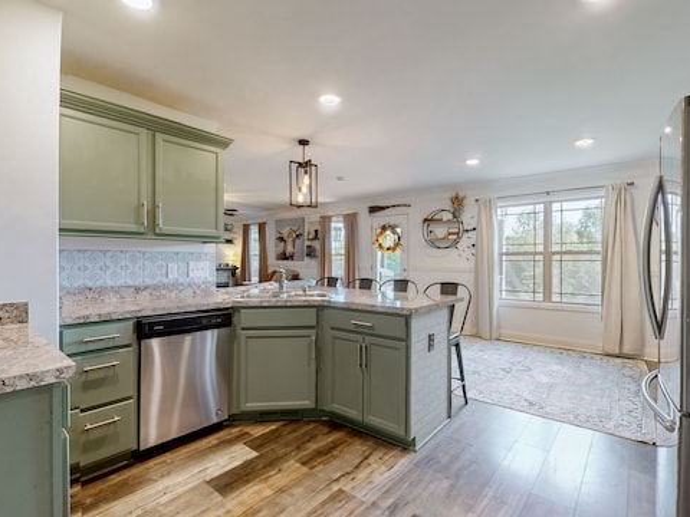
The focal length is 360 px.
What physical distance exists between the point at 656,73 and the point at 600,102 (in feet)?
1.37

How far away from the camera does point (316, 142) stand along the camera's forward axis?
11.8 feet

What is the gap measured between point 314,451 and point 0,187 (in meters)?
2.07

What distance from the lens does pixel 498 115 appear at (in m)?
2.92

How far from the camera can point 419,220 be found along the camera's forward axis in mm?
6082

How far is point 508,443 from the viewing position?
7.74 feet

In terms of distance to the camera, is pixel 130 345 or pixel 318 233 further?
pixel 318 233

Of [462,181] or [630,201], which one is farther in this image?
[462,181]

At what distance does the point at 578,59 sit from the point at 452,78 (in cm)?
69

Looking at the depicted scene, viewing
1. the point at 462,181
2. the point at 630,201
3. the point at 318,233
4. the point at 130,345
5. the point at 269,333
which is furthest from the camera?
the point at 318,233

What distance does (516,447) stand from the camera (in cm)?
231

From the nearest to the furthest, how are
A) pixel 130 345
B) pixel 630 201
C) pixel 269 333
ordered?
pixel 130 345
pixel 269 333
pixel 630 201

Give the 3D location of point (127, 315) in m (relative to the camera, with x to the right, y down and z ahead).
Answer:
(-1.22, 0.32, 1.98)

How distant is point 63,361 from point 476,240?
523 cm

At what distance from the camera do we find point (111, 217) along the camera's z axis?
7.15 ft

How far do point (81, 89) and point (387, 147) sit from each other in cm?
258

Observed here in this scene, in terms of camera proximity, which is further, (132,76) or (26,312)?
(132,76)

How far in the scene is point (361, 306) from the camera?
92.5 inches

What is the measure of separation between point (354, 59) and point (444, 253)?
417 centimetres

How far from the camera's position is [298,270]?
25.9 ft

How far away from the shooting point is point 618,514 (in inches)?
67.4

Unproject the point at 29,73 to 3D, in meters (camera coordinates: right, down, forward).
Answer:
(-1.41, -0.83, 1.58)

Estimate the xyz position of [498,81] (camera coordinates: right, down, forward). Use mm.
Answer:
(986, -1147, 2349)
